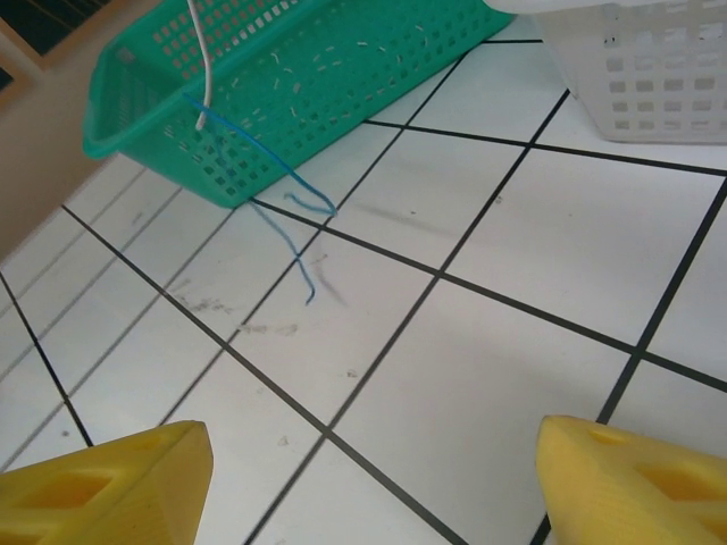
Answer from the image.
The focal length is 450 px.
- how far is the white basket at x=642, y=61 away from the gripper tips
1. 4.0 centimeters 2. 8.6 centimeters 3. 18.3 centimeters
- 3.
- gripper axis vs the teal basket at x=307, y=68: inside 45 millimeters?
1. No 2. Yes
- 1.
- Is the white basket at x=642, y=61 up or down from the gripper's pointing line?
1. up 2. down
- 1.
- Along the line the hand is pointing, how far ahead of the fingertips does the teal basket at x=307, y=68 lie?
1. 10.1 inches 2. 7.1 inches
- 1.
